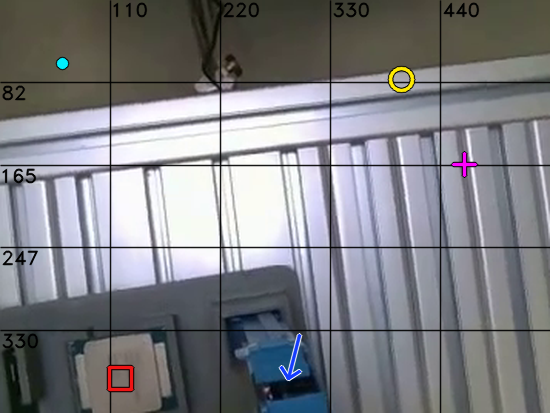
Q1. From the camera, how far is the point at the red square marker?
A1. Approximately 31.3 cm

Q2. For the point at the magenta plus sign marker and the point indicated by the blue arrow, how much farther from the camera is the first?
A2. Approximately 17.5 cm

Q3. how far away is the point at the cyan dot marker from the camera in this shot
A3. Approximately 117.8 cm

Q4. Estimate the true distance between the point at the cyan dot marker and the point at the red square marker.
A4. Approximately 100.0 cm

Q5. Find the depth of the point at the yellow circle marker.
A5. Approximately 35.6 cm

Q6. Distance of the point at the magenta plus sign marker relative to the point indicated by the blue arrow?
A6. Approximately 21.7 cm

